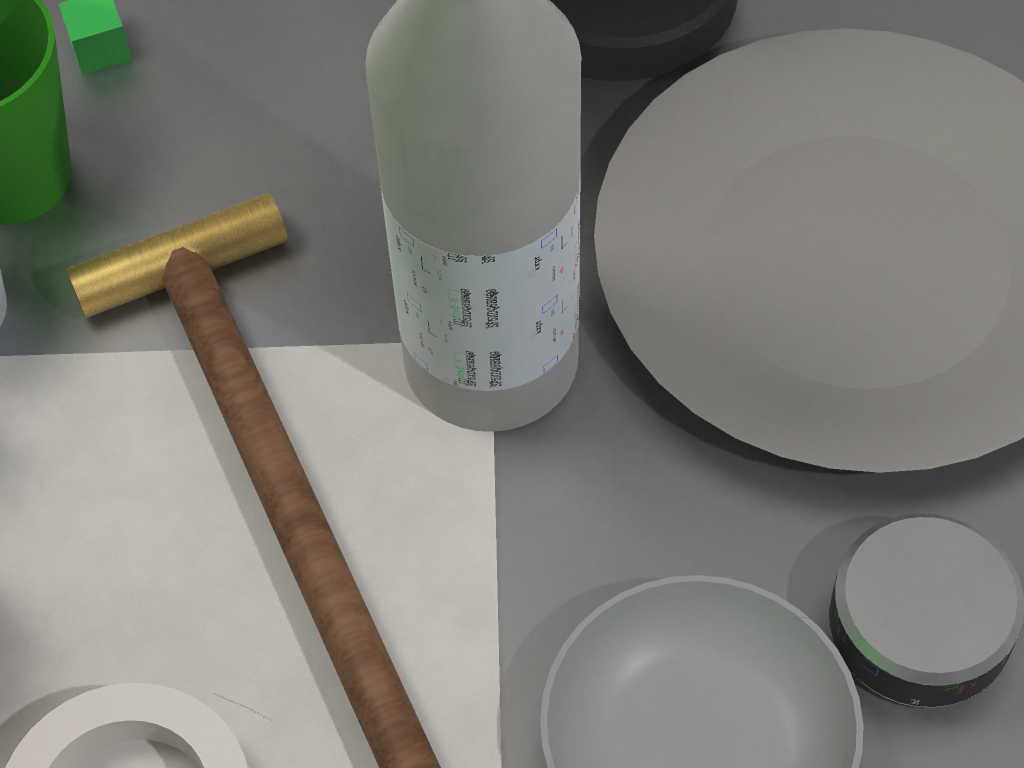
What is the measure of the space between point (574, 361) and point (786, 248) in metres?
0.133

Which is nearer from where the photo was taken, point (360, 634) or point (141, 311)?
point (360, 634)

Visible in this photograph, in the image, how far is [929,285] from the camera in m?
1.070

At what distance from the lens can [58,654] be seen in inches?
38.65

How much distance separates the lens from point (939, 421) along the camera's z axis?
40.15 inches

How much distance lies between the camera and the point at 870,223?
109.0 centimetres

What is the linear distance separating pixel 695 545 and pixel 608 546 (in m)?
0.041

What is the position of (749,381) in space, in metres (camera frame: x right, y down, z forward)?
(0.117, -0.001, 1.038)

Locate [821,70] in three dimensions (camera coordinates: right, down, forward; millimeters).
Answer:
(165, -168, 1126)

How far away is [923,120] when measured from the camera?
1117 millimetres

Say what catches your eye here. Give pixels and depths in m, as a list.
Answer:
- block (95,33): 1.135 m
- hammer (266,449): 1.005 m

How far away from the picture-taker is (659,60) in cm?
113.1

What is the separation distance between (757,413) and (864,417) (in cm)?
5.3

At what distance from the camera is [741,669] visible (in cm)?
96.6

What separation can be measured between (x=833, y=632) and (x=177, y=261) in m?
0.373

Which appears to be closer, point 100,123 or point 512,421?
point 512,421

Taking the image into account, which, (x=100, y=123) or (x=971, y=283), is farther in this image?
(x=100, y=123)

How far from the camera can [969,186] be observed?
1.101m
